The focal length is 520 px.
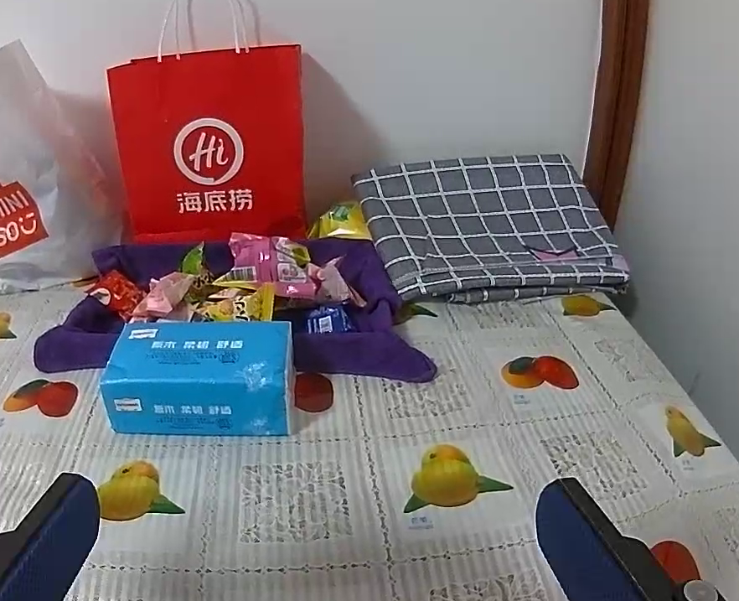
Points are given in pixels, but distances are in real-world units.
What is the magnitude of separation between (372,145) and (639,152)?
1.352ft

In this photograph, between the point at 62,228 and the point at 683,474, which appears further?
the point at 62,228

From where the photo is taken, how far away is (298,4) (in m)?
0.597

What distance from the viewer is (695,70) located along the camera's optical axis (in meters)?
0.539

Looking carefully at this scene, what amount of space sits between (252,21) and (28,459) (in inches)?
22.76

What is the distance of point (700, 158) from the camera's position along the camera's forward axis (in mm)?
566

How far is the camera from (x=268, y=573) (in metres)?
0.297

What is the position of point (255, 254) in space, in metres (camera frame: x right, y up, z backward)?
(-0.114, 0.047, -0.510)

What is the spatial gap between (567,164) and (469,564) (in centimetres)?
62.4

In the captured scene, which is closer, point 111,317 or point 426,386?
point 426,386

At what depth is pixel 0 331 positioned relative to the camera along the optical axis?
0.508 m

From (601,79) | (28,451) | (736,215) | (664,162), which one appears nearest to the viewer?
(28,451)

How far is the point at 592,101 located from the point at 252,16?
0.525 meters

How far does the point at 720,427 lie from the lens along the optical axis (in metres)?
0.555

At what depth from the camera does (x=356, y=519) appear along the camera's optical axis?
341mm

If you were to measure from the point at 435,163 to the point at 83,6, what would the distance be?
54.1cm

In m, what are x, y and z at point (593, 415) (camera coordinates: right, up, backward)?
(0.211, -0.103, -0.441)

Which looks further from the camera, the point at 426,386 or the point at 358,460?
the point at 426,386

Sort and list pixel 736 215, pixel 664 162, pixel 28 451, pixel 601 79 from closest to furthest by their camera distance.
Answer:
1. pixel 28 451
2. pixel 736 215
3. pixel 664 162
4. pixel 601 79

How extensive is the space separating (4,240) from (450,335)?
562 millimetres

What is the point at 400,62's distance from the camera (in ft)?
2.175

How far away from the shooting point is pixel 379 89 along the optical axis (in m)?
0.680

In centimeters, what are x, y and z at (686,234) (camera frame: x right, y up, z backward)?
(44.4, 9.7, -61.9)
